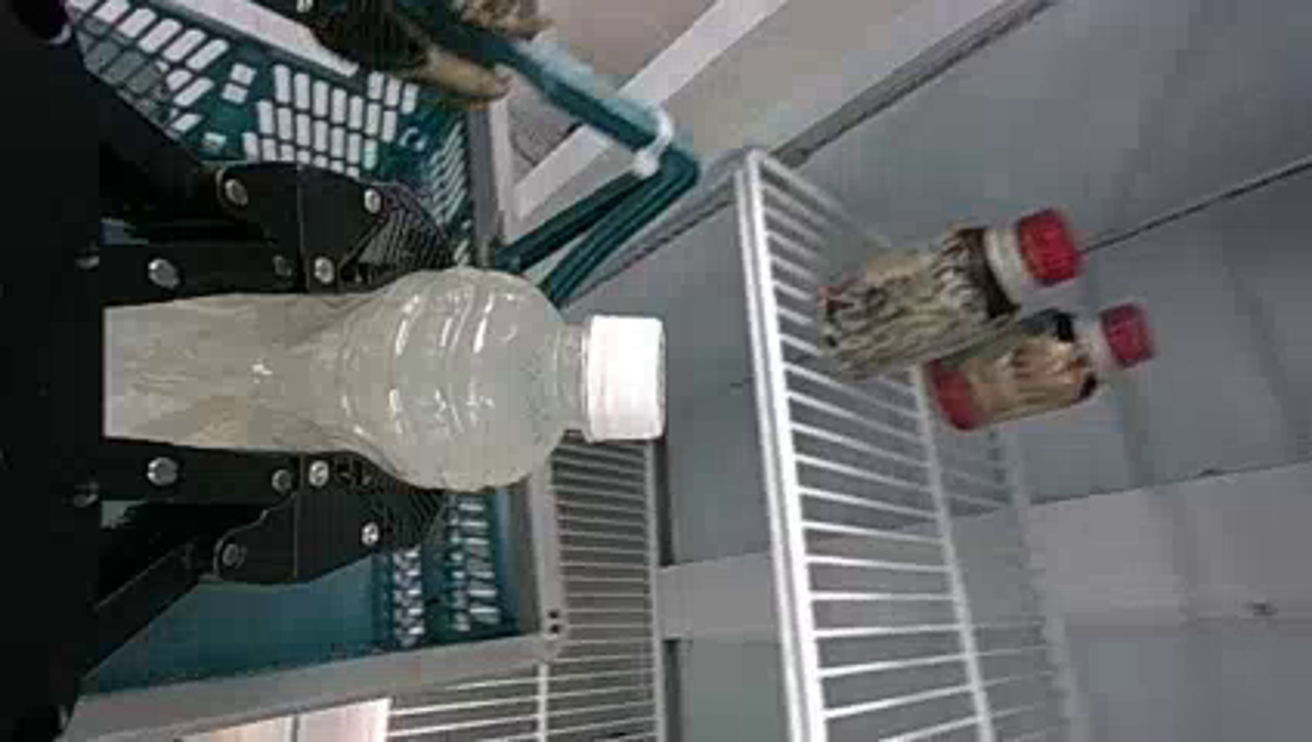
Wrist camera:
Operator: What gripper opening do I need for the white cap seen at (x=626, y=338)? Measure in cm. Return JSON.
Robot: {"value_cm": 1.8}
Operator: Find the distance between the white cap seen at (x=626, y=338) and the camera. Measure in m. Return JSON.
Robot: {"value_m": 0.155}
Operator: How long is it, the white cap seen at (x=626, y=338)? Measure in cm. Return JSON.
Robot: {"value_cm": 2.7}
